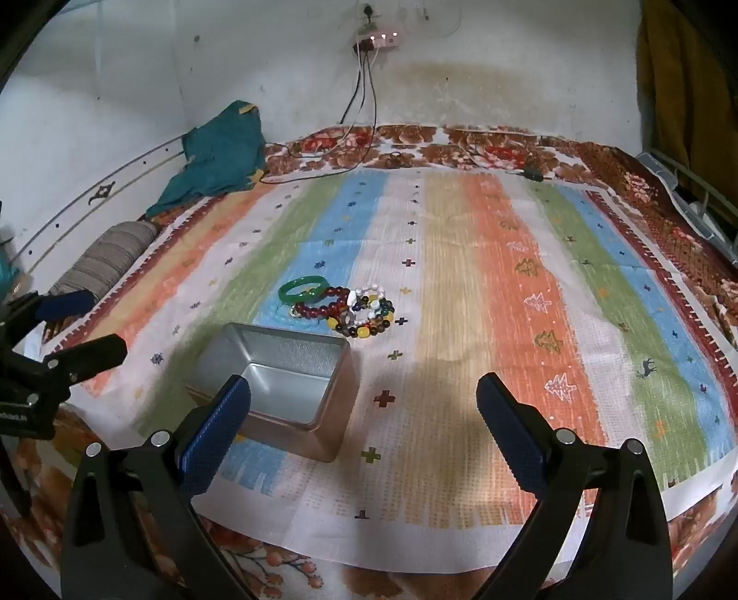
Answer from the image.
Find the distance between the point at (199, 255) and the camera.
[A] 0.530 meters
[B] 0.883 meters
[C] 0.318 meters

[A] 0.530 meters

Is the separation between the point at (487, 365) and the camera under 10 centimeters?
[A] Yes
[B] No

[B] No

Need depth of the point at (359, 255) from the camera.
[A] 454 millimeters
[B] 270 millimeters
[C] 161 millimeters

[A] 454 millimeters

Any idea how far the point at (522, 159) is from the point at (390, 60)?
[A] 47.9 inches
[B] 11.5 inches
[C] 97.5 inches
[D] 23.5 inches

[D] 23.5 inches

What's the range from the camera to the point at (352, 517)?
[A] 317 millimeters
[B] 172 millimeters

[B] 172 millimeters

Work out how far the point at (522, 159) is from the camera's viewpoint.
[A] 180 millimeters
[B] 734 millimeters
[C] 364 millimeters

[B] 734 millimeters

